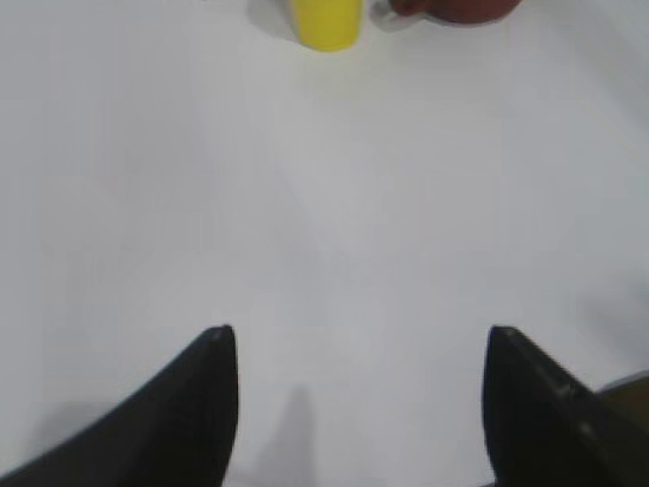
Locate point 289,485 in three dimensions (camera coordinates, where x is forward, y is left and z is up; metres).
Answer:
(0.264, 0.015, -0.106)

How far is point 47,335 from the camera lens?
0.31m

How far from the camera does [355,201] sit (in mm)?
346

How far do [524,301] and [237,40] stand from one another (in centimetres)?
28.0

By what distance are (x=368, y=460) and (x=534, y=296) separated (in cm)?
12.1

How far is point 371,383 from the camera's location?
286mm

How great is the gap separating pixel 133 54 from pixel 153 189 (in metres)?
0.13

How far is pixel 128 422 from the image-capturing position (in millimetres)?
81

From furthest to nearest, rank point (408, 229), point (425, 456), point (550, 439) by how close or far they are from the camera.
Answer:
point (408, 229) → point (425, 456) → point (550, 439)

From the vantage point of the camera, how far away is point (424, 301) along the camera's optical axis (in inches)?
12.13

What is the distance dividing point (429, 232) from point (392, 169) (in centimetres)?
5.1

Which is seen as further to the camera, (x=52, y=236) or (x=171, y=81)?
(x=171, y=81)

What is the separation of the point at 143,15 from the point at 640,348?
0.41m

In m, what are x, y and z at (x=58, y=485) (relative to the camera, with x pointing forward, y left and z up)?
(0.069, 0.030, -0.027)

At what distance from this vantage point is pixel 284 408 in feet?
0.93

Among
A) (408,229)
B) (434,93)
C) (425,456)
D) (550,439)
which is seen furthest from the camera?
(434,93)

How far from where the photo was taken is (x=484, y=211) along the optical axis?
1.104ft

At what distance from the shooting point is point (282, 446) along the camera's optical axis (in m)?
0.27

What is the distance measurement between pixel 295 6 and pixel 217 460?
1.172ft

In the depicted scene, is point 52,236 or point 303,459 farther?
point 52,236

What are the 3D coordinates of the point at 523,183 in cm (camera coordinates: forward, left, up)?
(34.6, -12.0, 3.6)

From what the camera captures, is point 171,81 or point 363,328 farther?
point 171,81

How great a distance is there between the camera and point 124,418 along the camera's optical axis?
8.3 centimetres
